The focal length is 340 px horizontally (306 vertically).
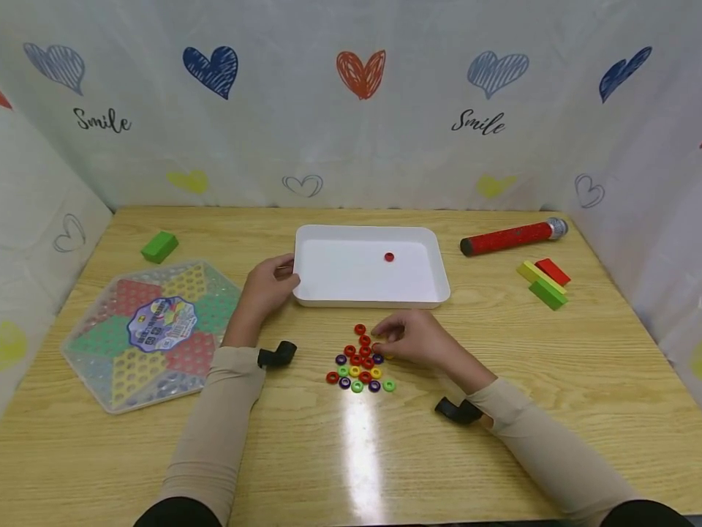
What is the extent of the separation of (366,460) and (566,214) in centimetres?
71.2

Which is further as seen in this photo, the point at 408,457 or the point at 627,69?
the point at 627,69

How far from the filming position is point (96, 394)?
448 mm

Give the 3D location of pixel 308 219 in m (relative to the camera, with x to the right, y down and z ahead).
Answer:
(-0.091, -0.105, 0.723)

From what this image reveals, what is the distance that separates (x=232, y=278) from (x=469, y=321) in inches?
16.77

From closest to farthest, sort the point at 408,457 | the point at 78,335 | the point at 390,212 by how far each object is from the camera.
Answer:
1. the point at 408,457
2. the point at 78,335
3. the point at 390,212

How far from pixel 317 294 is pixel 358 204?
27.1 cm

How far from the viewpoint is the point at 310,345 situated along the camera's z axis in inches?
21.36

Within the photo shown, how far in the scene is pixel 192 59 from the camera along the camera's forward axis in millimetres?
461

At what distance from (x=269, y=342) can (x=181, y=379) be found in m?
0.137

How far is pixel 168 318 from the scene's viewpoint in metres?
0.528

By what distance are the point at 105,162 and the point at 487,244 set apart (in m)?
0.737

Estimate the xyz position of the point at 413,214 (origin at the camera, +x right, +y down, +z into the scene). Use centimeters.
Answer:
(14.0, -12.1, 76.5)

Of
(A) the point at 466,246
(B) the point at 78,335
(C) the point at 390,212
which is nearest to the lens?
(B) the point at 78,335

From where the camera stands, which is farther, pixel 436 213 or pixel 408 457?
pixel 436 213

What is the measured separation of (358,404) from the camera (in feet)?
1.608

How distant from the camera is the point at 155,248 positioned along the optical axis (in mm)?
598

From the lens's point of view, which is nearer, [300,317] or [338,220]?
[300,317]

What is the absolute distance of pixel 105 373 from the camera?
46.3 cm

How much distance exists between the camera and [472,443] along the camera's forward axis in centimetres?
46.8

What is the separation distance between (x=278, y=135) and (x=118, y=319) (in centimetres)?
42.1

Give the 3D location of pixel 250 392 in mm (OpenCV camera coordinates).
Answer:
(-133, 189, 443)

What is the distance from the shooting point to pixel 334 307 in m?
0.593
